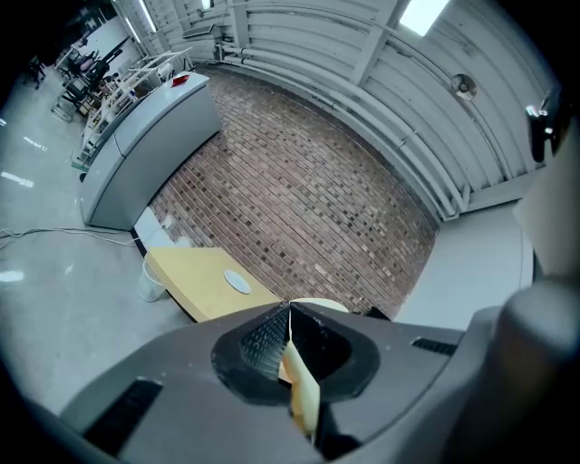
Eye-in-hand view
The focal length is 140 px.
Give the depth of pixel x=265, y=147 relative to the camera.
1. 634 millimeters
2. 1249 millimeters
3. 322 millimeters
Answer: 2
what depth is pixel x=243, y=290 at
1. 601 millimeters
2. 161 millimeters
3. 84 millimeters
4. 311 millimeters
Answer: 1
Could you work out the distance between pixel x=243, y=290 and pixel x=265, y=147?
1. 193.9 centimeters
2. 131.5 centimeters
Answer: 2
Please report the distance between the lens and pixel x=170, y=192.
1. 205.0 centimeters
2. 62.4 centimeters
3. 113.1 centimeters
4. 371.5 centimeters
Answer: 3
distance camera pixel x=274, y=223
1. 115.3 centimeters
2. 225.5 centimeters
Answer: 1
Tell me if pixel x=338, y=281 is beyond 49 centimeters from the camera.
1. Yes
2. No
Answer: 1
